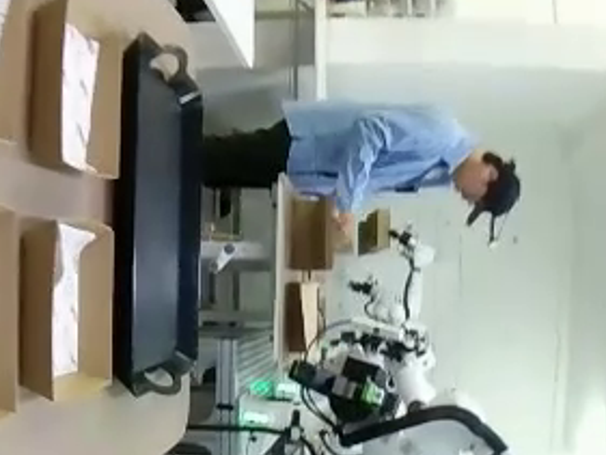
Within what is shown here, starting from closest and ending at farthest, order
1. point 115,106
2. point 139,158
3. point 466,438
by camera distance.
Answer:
point 115,106, point 139,158, point 466,438

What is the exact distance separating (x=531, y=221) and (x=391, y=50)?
4.747 feet

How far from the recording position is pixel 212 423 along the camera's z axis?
2364mm

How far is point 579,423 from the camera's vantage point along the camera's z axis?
15.434ft

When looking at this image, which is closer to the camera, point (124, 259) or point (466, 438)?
point (124, 259)

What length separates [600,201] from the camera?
15.522 feet

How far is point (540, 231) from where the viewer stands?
497.9cm

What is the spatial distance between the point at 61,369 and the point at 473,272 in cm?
449.0

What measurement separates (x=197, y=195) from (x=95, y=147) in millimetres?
340

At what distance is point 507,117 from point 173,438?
4.243 metres

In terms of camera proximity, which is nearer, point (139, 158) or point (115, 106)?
point (115, 106)

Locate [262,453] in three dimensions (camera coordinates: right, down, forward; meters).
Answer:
(-0.135, 0.768, 2.580)

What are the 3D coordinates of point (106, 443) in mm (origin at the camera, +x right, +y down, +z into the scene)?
(-208, 227, 788)

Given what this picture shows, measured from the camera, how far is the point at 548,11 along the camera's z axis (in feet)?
14.840

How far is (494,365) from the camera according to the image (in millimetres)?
4910

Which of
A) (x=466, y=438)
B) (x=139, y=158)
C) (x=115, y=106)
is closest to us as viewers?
(x=115, y=106)

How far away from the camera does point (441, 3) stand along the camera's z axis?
15.425 feet

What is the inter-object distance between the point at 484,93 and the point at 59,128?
14.286 feet

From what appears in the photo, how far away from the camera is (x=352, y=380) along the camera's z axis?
41.86 inches

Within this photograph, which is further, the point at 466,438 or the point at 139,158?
the point at 466,438

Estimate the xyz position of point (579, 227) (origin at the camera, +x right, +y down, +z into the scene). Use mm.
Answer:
(1809, -39, 4938)

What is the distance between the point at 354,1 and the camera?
4.840 metres

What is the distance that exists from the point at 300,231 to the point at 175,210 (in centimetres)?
167.2
